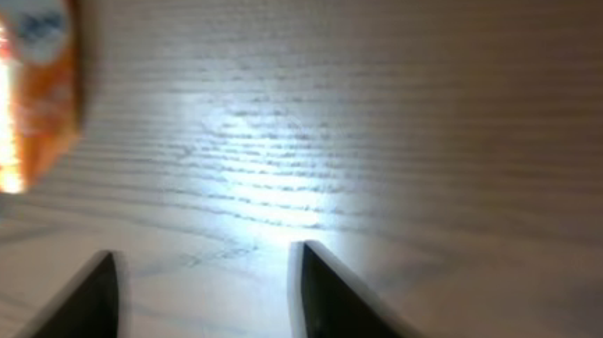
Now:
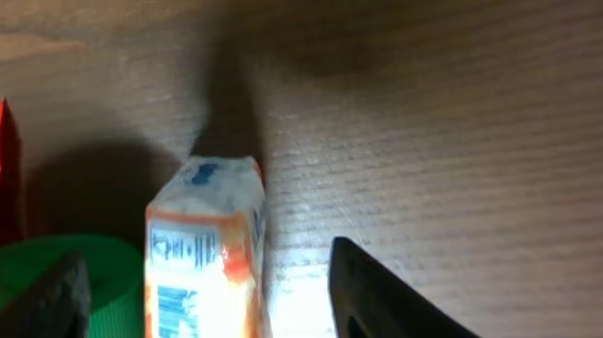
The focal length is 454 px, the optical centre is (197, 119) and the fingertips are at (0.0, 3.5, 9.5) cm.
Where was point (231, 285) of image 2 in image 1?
out of view
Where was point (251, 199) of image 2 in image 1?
[27, 6]
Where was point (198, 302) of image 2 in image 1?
out of view
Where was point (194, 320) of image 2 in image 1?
out of view
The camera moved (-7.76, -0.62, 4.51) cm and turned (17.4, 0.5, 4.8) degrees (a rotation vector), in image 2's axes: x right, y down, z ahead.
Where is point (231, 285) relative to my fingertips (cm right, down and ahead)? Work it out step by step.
In image 1: out of view, so can't triangulate
Depth ~ 10.7 cm
Right of the camera = (x - centre x) * depth / focal length = (231 - 197) * 10.7 / 454 = 0.8 cm
Down from the camera = (y - centre y) * depth / focal length = (285 - 119) * 10.7 / 454 = 3.9 cm
From the fingertips = (right, down, depth) - fingertips = (0.8, 3.9, 10.7) - (0.0, 3.5, 9.5) = (0.8, 0.4, 1.2) cm
Between the fingers? maybe
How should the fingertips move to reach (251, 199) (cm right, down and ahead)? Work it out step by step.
In image 1: (27, 6)
Lens distortion: small
With the camera's turn undone = (27, 6) rotated by (-17.4, -0.5, -4.8) degrees = (24, 160)
Parallax in x = 24 - 251 = -227 px
Pixels from centre = 24 - 197 = -173 px
Depth = (focal length * move right - pixels from centre * move ahead) / parallax = (454 * (-7.76) - (-173) * 4.51) / (-227) = (-3523.04 - (-780.23)) / (-227) = -2742.81 / (-227) = 12.1 cm
Right of the camera = (x - centre x) * depth / focal length = (251 - 197) * 12.1 / 454 = 1.4 cm
Down from the camera = (y - centre y) * depth / focal length = (199 - 119) * 12.1 / 454 = 2.1 cm
From the fingertips = (right, down, depth) - fingertips = (1.4, 2.1, 12.1) - (0.0, 3.5, 9.5) = (1.4, -1.4, 2.6) cm
Between the fingers? no
